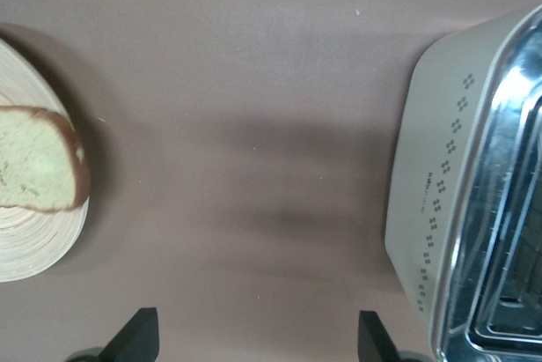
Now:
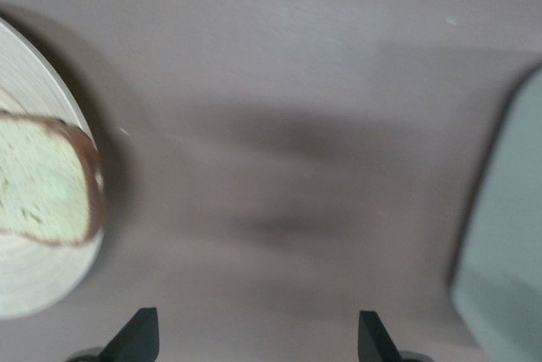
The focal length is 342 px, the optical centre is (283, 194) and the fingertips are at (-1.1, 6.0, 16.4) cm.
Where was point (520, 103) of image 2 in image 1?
[415, 75]
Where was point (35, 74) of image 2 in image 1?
[17, 72]
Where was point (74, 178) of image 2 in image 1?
[59, 155]
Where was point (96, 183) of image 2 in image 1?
[77, 157]
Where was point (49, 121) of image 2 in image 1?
[33, 109]
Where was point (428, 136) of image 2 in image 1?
[351, 109]
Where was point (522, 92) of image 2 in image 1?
[418, 67]
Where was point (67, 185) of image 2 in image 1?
[54, 161]
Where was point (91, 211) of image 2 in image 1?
[76, 181]
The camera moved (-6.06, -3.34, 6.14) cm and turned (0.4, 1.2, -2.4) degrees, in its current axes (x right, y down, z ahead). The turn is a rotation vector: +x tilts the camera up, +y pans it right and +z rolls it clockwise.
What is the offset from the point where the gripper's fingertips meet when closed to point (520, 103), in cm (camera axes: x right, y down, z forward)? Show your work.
Match in image 1: (415, 75)
Lens distortion: small
With the camera's turn undone = (415, 75) rotated by (-0.4, -1.2, 2.4) degrees = (411, 84)
Disparity in x = 411 - 520 = -109 px
Pixels from centre = 411 - 283 = 128 px
Depth = (focal length * move right - pixels from centre * move ahead) / disparity = (342 * (-6.06) - 128 * 6.14) / (-109) = (-2072.52 - 785.92) / (-109) = -2858.44 / (-109) = 26.2 cm
Right of the camera ~ 18.4 cm
Down from the camera ~ -7.1 cm
From the fingertips = (right, down, depth) - fingertips = (18.4, -7.1, 26.2) - (-1.1, 6.0, 16.4) = (19.5, -13.1, 9.8) cm
Would closing now pinch that exact spot? no
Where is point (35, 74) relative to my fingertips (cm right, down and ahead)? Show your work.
Match in image 1: (17, 72)
Lens distortion: small, but the parallax is too slight for a reliable depth
Depth ~ 27.1 cm
Right of the camera ~ -19.9 cm
Down from the camera ~ -9.6 cm
From the fingertips = (right, down, depth) - fingertips = (-19.9, -9.6, 27.1) - (-1.1, 6.0, 16.4) = (-18.8, -15.6, 10.7) cm
Would closing now pinch that exact spot? no
